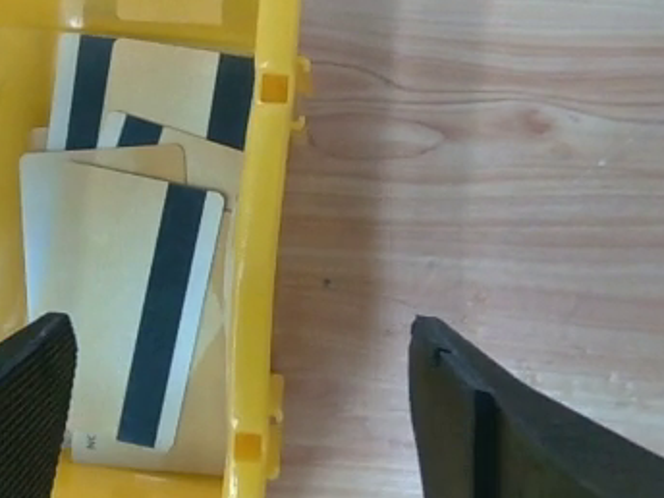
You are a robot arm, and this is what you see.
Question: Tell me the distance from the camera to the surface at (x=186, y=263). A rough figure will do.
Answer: The camera is 264 millimeters from the surface at (x=186, y=263).

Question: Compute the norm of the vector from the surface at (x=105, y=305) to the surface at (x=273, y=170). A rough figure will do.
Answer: Estimated: 93 millimeters.

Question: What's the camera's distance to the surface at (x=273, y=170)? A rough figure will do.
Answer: It's 202 millimeters away.

